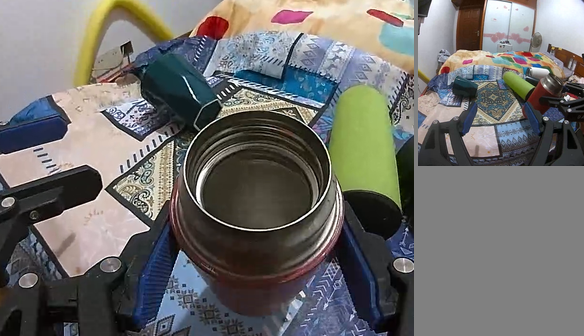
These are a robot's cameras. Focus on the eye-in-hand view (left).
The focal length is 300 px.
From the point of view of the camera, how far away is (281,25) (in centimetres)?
58.8

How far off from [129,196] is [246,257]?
0.719 ft

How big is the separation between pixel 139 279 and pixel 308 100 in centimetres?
35.0

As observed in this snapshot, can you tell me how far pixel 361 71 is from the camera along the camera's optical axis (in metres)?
0.457

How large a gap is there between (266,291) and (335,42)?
53.2cm

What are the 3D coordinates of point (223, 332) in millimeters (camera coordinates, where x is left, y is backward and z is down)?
(-7, -181, 114)

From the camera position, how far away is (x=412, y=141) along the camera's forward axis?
0.207 metres

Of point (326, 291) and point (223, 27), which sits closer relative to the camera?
point (326, 291)

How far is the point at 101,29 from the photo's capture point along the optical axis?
118.4 centimetres

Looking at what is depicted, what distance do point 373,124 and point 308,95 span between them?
0.301 metres

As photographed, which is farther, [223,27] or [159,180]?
[223,27]

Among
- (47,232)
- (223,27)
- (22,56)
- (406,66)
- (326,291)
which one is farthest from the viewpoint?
(22,56)

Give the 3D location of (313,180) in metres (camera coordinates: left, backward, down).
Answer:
(-0.040, -0.107, 0.005)

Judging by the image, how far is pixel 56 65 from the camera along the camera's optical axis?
1.106 m

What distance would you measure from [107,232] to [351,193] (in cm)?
20.6

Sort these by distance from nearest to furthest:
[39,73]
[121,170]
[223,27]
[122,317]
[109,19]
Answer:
[122,317] → [121,170] → [223,27] → [39,73] → [109,19]

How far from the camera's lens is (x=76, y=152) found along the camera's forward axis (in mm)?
351

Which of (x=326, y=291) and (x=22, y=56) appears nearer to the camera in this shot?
(x=326, y=291)

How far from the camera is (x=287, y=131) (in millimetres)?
110

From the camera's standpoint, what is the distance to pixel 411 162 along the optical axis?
20.4 cm

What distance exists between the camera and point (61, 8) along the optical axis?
99.5 centimetres

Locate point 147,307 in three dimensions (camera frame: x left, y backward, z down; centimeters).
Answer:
(1.8, -7.8, 4.0)

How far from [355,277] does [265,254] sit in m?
0.029
